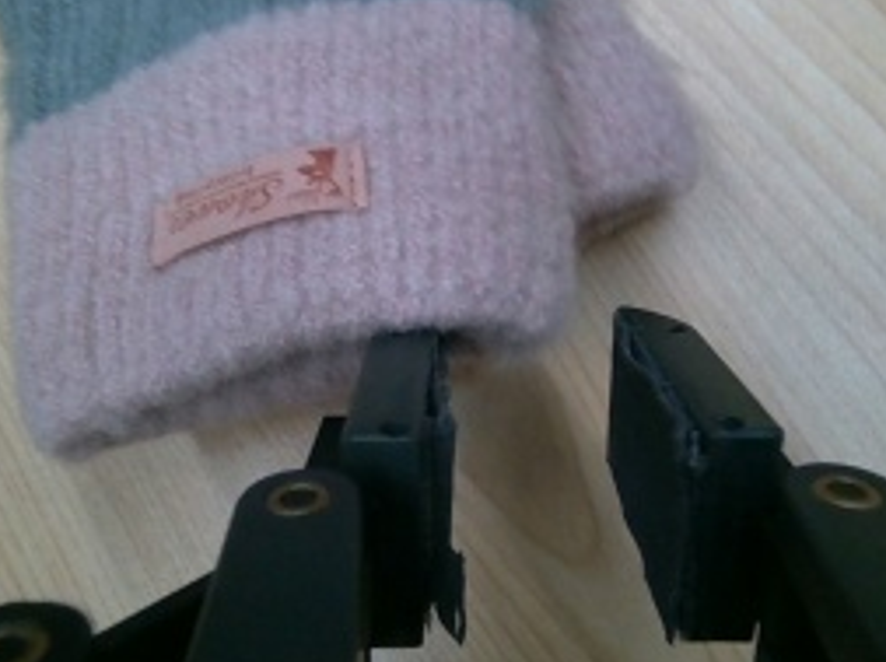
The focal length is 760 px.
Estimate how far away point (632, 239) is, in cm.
13.3
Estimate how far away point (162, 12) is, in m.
0.12
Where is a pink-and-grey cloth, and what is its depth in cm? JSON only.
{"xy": [236, 29], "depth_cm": 11.1}
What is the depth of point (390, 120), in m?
0.10
